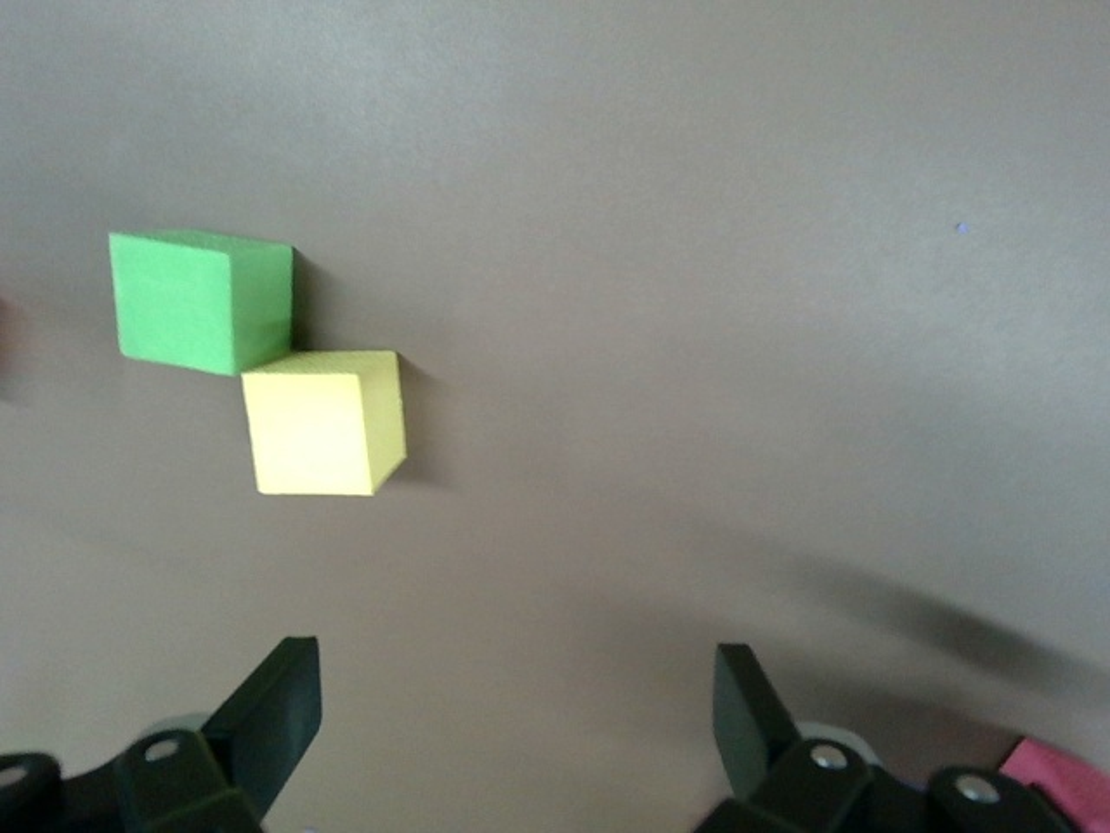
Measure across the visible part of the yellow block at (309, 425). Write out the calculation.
Real size ≈ 8.1 cm
Endpoints: (250, 430), (404, 419)
Size in pixels = √((404 − 250)² + (430 − 419)²) = 154 px
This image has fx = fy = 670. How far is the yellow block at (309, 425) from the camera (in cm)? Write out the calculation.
Distance = focal length × real size ÷ size in pixels = 670 × 8.1 ÷ 154 = 35.2 cm
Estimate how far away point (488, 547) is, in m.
0.411
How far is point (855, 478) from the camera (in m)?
0.377
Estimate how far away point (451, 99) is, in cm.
33.8
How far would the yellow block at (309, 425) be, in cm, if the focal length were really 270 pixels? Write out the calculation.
Distance = focal length × real size ÷ size in pixels = 270 × 8.1 ÷ 154 = 14.2 cm
